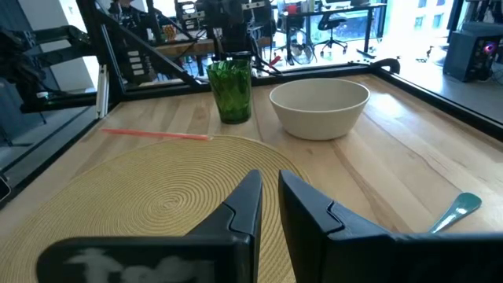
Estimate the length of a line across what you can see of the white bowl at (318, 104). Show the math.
True size ≈ 13.5 cm
Edge pixels: (274, 109), (362, 109)
Size in pixels = 362 - 274 = 88 px
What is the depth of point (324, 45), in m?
3.802
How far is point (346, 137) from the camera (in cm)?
42.9
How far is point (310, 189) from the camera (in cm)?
8.6
